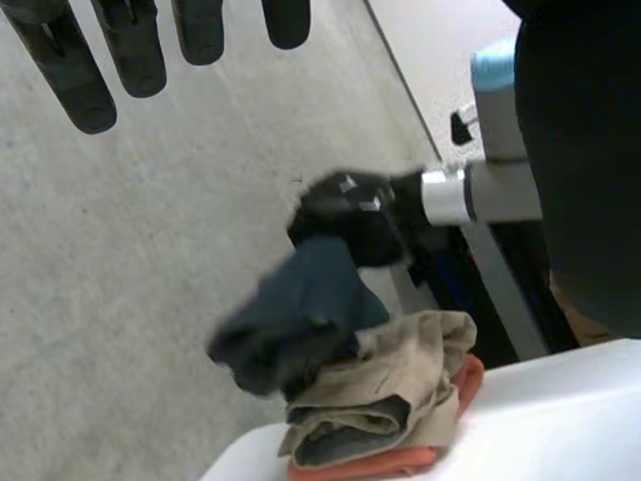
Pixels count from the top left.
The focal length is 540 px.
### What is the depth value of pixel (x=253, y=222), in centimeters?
approx. 121.4 cm

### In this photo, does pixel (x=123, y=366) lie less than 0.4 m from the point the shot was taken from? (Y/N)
N

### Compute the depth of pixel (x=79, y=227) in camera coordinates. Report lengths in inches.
approx. 32.5 in

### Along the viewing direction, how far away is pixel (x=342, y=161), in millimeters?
approx. 1735 mm

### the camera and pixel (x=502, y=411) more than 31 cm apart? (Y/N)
Y

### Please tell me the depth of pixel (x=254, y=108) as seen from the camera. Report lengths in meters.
approx. 1.399 m

